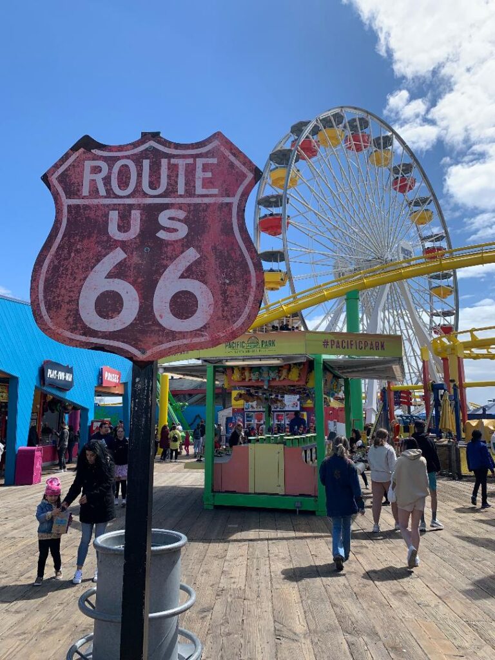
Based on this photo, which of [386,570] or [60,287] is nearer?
[60,287]

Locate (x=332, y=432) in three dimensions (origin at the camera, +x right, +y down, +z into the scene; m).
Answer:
(1.84, 2.23, 10.70)

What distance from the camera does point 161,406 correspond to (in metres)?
21.8

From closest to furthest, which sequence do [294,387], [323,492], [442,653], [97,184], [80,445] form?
[97,184]
[442,653]
[323,492]
[294,387]
[80,445]

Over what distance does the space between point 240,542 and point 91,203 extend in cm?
557

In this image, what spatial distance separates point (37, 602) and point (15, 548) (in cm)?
228

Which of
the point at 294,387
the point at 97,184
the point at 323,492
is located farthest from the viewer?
the point at 294,387

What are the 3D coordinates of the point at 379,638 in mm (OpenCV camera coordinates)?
(1048, 2440, 3902)

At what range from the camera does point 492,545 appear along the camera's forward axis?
6750 mm

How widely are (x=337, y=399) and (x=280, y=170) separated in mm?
13956

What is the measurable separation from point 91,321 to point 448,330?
3474 centimetres

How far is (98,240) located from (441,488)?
11.8m

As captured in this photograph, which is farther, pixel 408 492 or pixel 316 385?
pixel 316 385

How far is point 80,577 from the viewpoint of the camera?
5246mm

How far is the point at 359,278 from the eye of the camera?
25.6 metres

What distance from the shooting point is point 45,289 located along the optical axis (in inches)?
106

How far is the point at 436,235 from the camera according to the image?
33750 mm

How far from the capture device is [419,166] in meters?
32.6

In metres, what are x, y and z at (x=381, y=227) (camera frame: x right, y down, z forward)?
(7.92, -6.09, 29.22)

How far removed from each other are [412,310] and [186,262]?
94.6ft

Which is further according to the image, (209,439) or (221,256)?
(209,439)

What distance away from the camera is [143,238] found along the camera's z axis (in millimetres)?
2748

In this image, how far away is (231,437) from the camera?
13445mm
